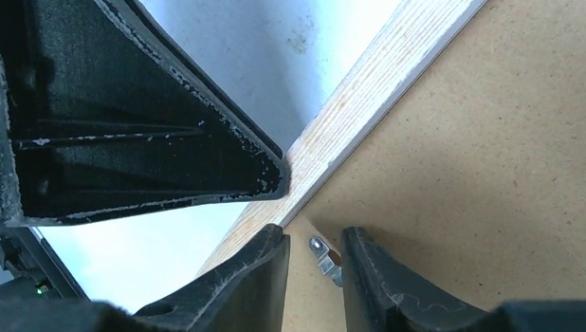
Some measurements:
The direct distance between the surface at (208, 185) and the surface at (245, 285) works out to 5.3 cm.
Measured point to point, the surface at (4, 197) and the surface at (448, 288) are 13.3 cm apart.
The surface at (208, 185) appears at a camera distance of 13.6 cm.
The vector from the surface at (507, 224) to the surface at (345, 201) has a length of 5.7 cm.
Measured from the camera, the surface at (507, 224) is 12.0 cm away.
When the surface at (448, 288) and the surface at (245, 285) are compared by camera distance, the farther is the surface at (448, 288).
